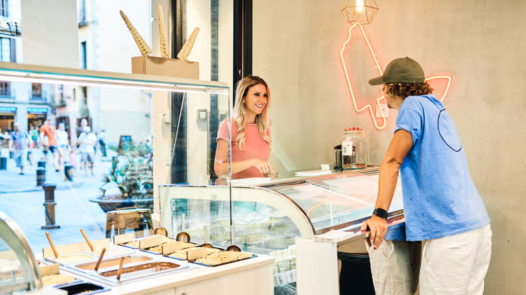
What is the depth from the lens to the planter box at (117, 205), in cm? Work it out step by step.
Edge pixels: (90, 201), (152, 198)
Real size across the line of sight: about 31.3 cm
Apparent size = sqrt((152 - 90)^2 + (201 - 198)^2) = 62 px
Focal length: about 470 px
Distance = focal length * real size / apparent size = 470 * 31.3 / 62 = 237.3 cm
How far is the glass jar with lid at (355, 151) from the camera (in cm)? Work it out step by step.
Edge pixels: (354, 127), (356, 169)
Real size across the line of sight: about 37.7 cm
Apparent size = sqrt((356 - 354)^2 + (169 - 127)^2) = 42 px
Distance = focal length * real size / apparent size = 470 * 37.7 / 42 = 421.9 cm
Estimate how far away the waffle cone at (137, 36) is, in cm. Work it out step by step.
Edge pixels: (121, 10), (146, 56)
Real size across the line of sight: about 21.9 cm
Apparent size = sqrt((146 - 121)^2 + (56 - 10)^2) = 52 px
Distance = focal length * real size / apparent size = 470 * 21.9 / 52 = 197.9 cm
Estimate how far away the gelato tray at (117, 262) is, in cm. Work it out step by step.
Edge pixels: (77, 267), (147, 256)
Real size across the line of sight: about 30.0 cm
Apparent size = sqrt((147 - 77)^2 + (267 - 256)^2) = 71 px
Distance = focal length * real size / apparent size = 470 * 30.0 / 71 = 198.6 cm
